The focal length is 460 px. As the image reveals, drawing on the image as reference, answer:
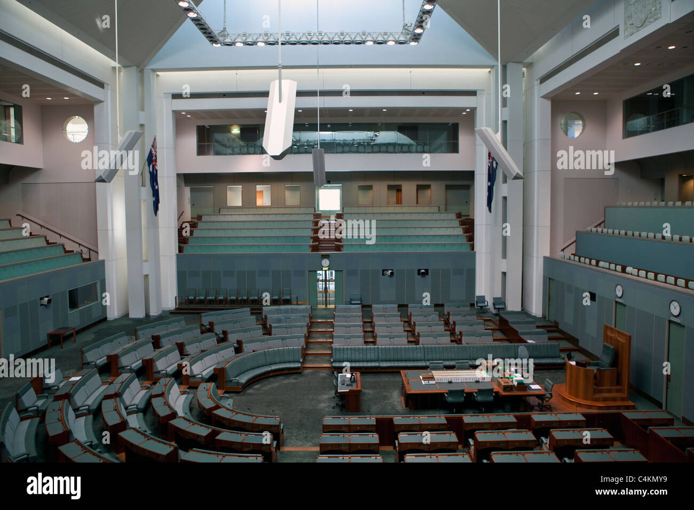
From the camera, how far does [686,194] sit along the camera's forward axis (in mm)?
16312

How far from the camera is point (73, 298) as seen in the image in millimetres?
16344

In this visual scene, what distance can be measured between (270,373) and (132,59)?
1304cm

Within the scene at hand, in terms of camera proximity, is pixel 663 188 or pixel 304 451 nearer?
pixel 304 451

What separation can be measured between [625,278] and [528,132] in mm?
7995

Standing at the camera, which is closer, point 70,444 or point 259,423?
point 70,444

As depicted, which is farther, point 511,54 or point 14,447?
point 511,54

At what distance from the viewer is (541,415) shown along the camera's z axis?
866 cm

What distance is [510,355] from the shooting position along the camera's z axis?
13047 millimetres

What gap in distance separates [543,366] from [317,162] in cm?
945

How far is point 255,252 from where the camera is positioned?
20.9 metres

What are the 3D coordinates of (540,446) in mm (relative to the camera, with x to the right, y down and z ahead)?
(3328, 3301, 7996)

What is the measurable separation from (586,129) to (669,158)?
3.02 metres

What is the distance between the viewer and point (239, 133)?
80.0 feet

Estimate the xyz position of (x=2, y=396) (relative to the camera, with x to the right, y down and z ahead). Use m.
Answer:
(-8.02, 3.30, 10.82)

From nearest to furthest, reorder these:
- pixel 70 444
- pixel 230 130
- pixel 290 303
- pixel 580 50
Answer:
pixel 70 444 < pixel 580 50 < pixel 290 303 < pixel 230 130

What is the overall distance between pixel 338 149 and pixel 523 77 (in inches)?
356

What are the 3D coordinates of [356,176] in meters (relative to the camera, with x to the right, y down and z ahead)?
(0.53, -4.45, 26.45)

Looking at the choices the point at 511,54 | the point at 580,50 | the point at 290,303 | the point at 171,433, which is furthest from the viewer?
the point at 290,303

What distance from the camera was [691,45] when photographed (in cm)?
1206

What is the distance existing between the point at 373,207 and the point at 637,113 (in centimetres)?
1300

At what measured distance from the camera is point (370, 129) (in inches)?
944

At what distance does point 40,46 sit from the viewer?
13891 mm
